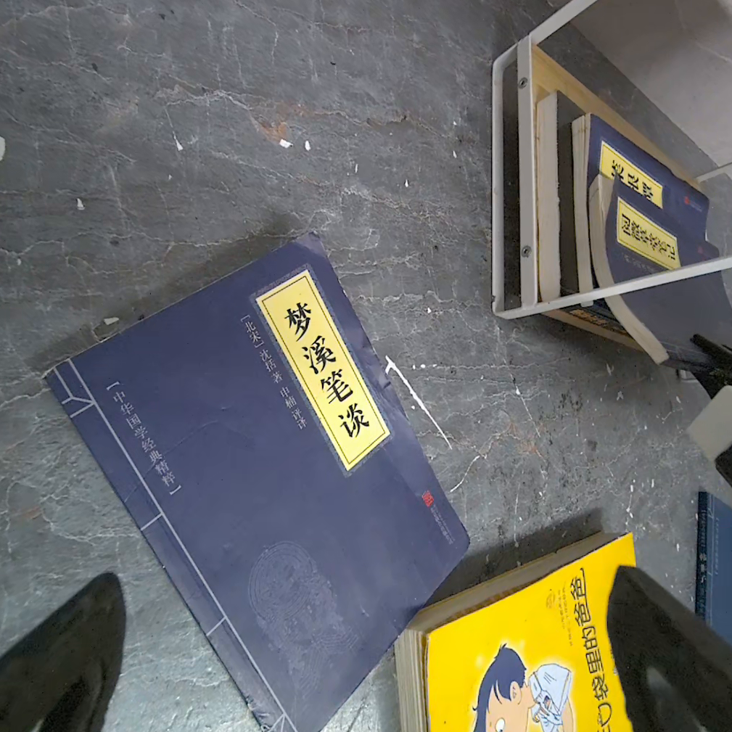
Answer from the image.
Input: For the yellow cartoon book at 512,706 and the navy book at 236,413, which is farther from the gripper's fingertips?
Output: The yellow cartoon book.
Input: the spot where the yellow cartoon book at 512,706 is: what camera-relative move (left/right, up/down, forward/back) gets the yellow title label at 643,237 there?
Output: 12 cm to the left, then 26 cm down, then 7 cm back.
